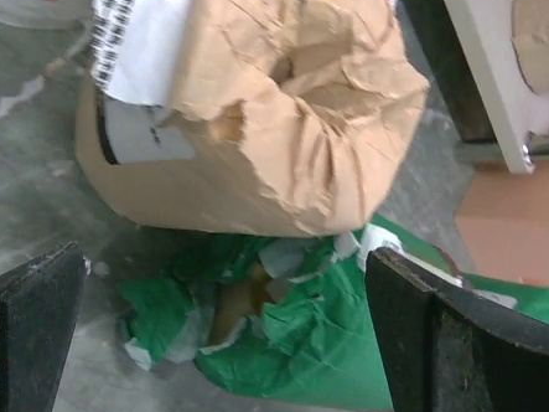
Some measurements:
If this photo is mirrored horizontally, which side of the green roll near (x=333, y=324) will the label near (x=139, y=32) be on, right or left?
right
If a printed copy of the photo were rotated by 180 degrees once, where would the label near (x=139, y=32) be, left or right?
right
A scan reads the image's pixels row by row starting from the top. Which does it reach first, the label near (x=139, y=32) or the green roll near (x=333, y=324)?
the label
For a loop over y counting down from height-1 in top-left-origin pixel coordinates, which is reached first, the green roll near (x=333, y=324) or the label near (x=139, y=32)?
the green roll
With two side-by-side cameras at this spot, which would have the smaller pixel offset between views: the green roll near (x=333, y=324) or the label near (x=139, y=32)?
the green roll
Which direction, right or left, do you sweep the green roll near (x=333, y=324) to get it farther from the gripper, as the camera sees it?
right
